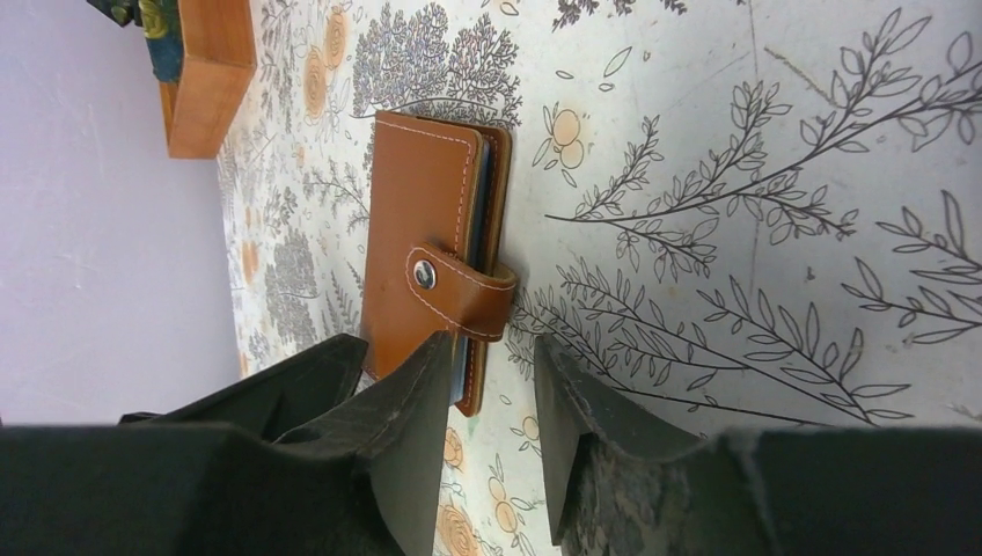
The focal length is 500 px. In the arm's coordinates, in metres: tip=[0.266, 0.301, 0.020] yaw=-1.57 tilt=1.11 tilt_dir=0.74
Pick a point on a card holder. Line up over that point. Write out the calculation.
Card holder: pixel (431, 294)
Spot straight below the gripper: (531, 337)
Error right in the image: about -0.025 m
Error up in the image: about 0.012 m
Image right, in the arm's axes = (cos(yaw), sin(yaw)) = (cos(-1.57), sin(-1.57)) = (0.001, -1.000)
Image up, in the arm's axes = (-sin(yaw), cos(yaw)) = (1.000, 0.001)
Move = error right * image right + error up * image up = -0.025 * (0.001, -1.000) + 0.012 * (1.000, 0.001) = (0.012, 0.025) m
Target = tip + move = (0.266, 0.301) + (0.012, 0.025) = (0.278, 0.326) m
Distance to move = sqrt(0.012^2 + 0.025^2) = 0.028 m
Lined up before moving (within 0.02 m)? 0.028 >= 0.02, so no
